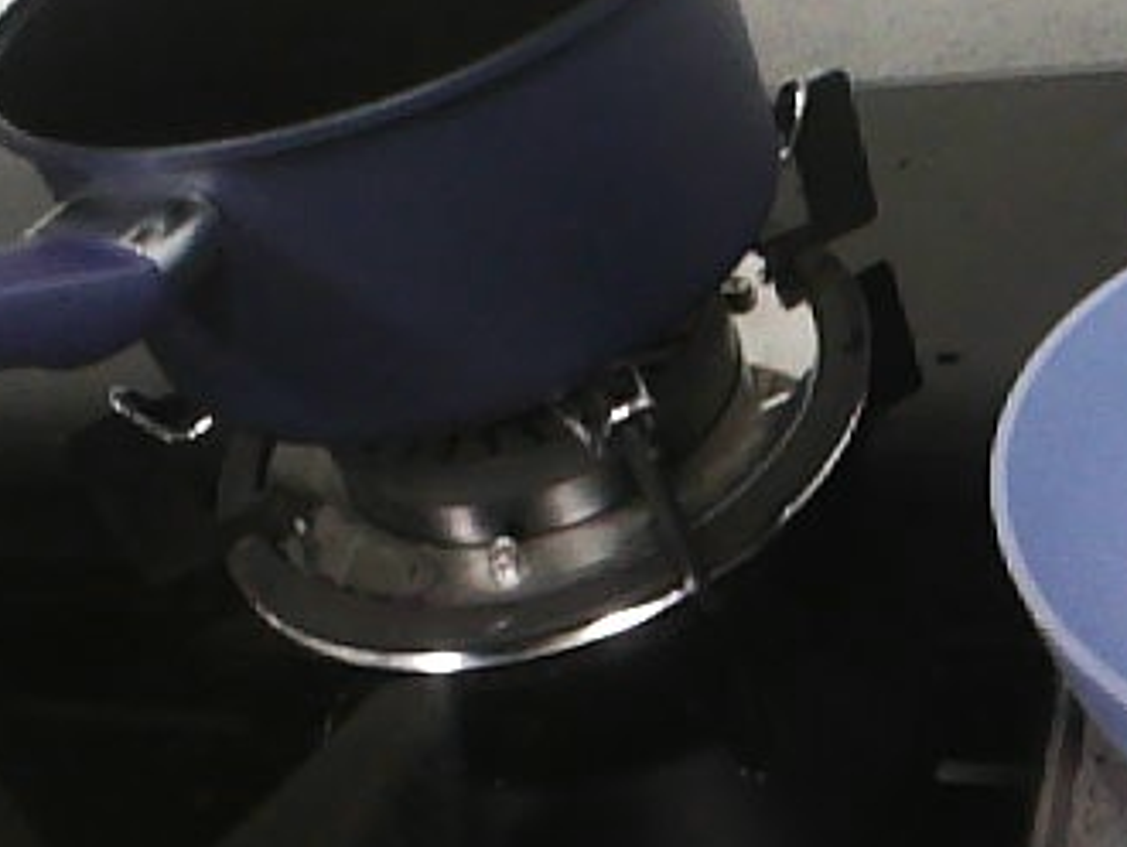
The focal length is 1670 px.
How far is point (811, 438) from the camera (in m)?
0.415
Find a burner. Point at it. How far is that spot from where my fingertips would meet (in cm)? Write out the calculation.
Where the fingertips would meet: at (818, 783), depth: about 11.7 cm
Burner: at (527, 537), depth: about 40.2 cm
Forward = object depth - fingertip depth = 40.2 - 11.7 = 28.5 cm
Right of the fingertips: about -6.8 cm
Down from the fingertips: about 1.8 cm
Straight-line distance = sqrt(forward^2 + right^2 + down^2) = sqrt(28.5^2 + (-6.8)^2 + 1.8^2) = 29.4 cm
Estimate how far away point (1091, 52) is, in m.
0.551
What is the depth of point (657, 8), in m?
0.338
